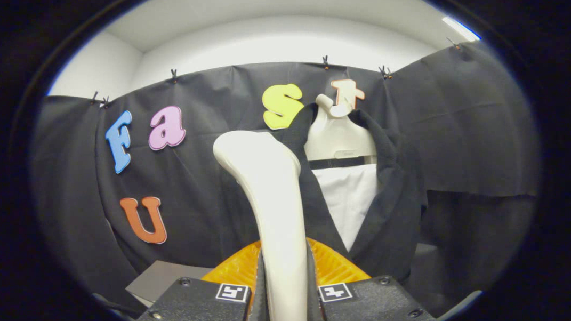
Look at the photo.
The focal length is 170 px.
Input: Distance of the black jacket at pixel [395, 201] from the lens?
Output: 24.2 cm.
